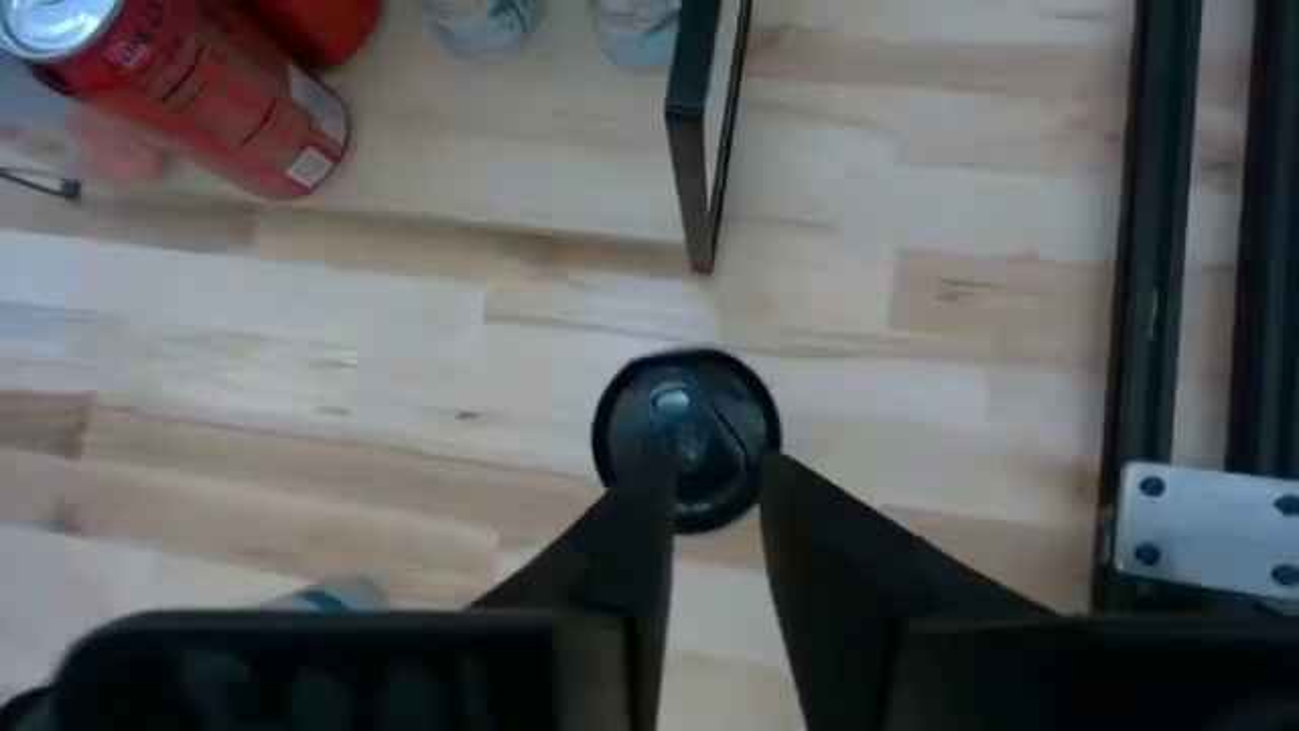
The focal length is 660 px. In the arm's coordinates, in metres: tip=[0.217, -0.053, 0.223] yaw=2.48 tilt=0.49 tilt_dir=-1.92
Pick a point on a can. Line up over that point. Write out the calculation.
Can: at (169, 61)
Where the gripper would land: (738, 466)
Gap right in the image: about -0.199 m
Gap up in the image: about 0.138 m
Image right, in the arm's axes = (cos(yaw), sin(yaw)) = (cos(2.48), sin(2.48)) = (-0.789, 0.614)
Image up, in the arm's axes = (-sin(yaw), cos(yaw)) = (-0.614, -0.789)
Move = gap right * image right + gap up * image up = -0.199 * (-0.789, 0.614) + 0.138 * (-0.614, -0.789) = (0.072, -0.231) m
Goal = tip + move = (0.217, -0.053) + (0.072, -0.231) = (0.289, -0.284) m
Distance to move = sqrt(0.072^2 + (-0.231)^2) = 0.242 m
Lined up already (within 0.02 m)? 0.242 >= 0.02, so no
